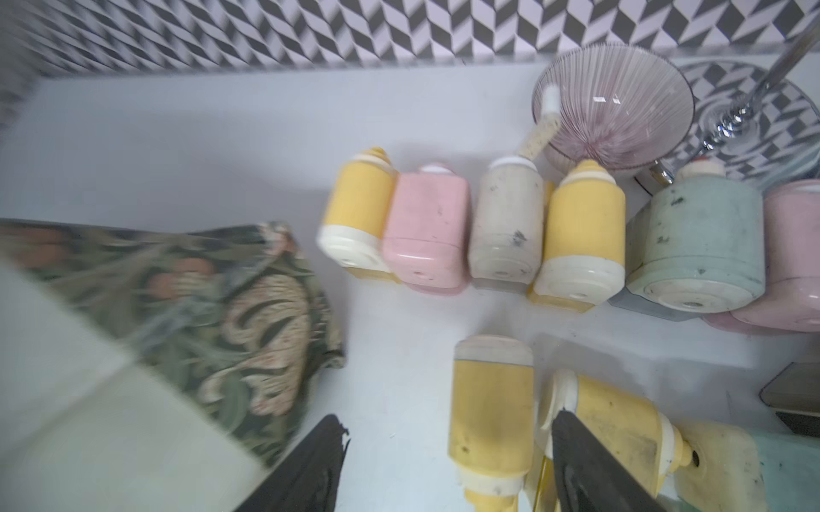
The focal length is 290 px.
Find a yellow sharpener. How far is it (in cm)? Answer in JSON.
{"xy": [490, 400], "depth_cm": 15.9}
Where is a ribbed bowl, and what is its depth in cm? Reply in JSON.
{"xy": [622, 97], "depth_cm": 26.1}
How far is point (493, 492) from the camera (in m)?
0.151
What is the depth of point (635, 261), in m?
0.188
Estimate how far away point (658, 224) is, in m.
0.179
